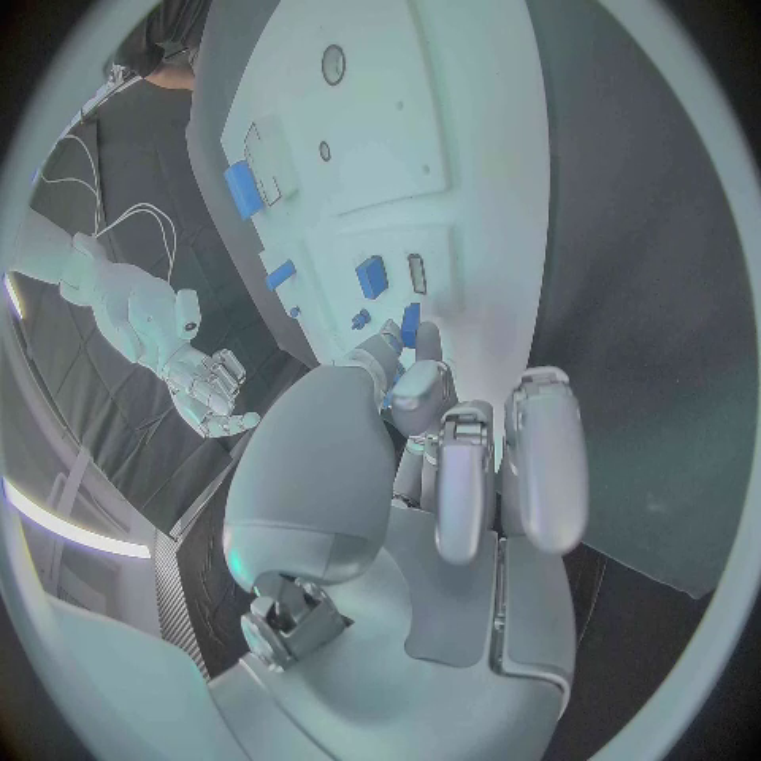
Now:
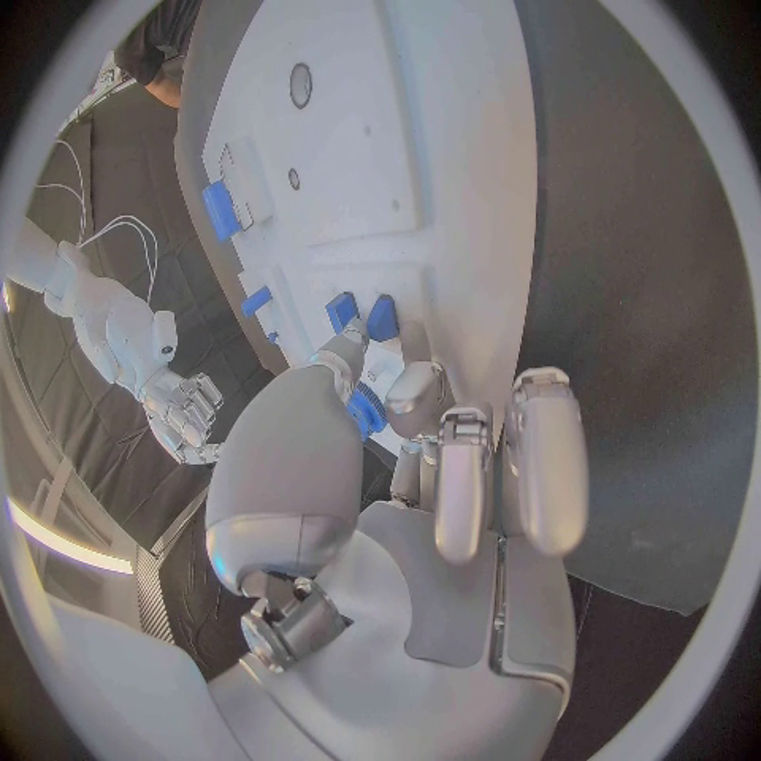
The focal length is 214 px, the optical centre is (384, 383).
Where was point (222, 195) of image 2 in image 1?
[245, 174]
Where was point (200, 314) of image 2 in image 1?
[217, 300]
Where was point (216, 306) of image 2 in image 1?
[232, 292]
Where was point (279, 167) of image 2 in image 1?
[308, 141]
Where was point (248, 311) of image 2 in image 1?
[269, 288]
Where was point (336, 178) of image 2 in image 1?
[368, 147]
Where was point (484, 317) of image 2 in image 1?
[507, 273]
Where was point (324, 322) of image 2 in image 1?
[351, 288]
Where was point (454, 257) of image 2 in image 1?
[479, 217]
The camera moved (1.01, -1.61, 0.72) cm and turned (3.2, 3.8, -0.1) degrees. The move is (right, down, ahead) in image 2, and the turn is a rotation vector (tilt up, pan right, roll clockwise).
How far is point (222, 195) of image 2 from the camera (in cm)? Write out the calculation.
Match in image 1: (245, 174)
Lens distortion: too large to triangulate
Estimated depth ≈ 17.4 cm
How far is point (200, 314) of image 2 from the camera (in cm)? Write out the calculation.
Match in image 1: (217, 300)
Lens distortion: too large to triangulate
Estimated depth ≈ 79.7 cm
